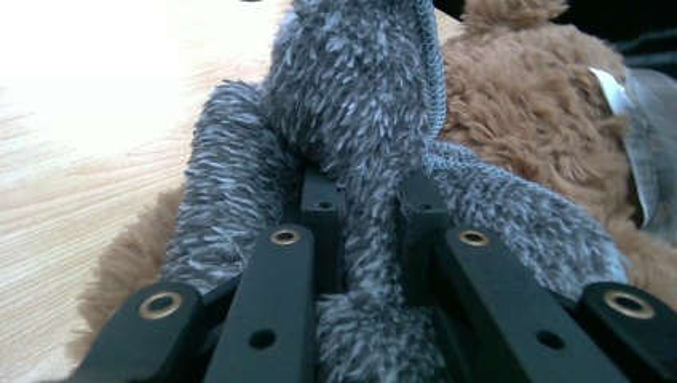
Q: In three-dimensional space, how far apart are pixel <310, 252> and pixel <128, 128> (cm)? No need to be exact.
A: ~23 centimeters
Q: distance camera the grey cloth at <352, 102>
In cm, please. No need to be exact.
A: ~9 centimeters
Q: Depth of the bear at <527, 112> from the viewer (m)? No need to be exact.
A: ~0.18 meters
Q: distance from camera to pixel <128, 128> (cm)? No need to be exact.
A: ~24 centimeters
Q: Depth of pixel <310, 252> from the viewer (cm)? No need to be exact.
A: ~7 centimeters
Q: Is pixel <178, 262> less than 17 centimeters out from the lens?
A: Yep
